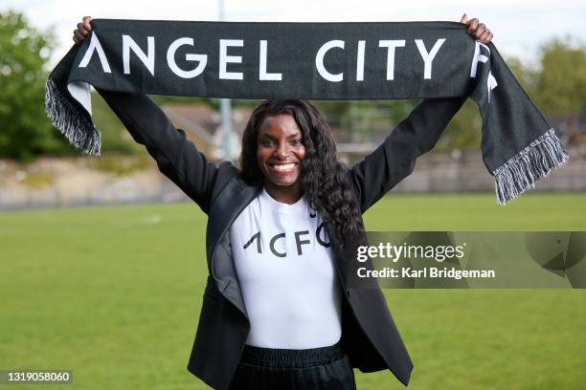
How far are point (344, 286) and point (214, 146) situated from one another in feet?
179

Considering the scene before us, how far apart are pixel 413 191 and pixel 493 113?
36491mm

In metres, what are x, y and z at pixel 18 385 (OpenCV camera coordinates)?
(-1.95, 1.36, 5.74)

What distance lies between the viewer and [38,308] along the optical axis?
8.98 m

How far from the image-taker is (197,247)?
15.8 meters

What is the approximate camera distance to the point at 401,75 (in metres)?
3.05

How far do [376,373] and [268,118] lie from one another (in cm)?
368

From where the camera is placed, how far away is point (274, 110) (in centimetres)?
274

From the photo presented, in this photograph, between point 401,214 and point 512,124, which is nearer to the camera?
point 512,124

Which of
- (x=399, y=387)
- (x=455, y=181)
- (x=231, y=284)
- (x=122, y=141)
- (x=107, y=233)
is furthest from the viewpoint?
(x=122, y=141)

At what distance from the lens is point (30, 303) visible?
9344 mm

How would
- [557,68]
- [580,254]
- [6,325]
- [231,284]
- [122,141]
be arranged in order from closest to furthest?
[231,284] < [580,254] < [6,325] < [122,141] < [557,68]

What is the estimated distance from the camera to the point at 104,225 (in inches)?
886

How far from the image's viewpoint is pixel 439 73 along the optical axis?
3.01 meters

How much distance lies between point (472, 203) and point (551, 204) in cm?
306

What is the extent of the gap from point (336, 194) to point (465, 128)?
51.0 meters

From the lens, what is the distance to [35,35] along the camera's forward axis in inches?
1767

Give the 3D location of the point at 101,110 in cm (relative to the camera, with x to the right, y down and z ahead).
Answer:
(-1174, -518, 4931)

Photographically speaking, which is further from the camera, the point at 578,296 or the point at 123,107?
the point at 578,296

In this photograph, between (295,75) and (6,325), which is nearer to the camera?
(295,75)

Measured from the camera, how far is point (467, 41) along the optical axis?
3.01 m

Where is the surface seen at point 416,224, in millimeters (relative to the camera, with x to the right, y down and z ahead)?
(2938, 697, 19250)

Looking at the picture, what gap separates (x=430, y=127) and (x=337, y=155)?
0.34 m
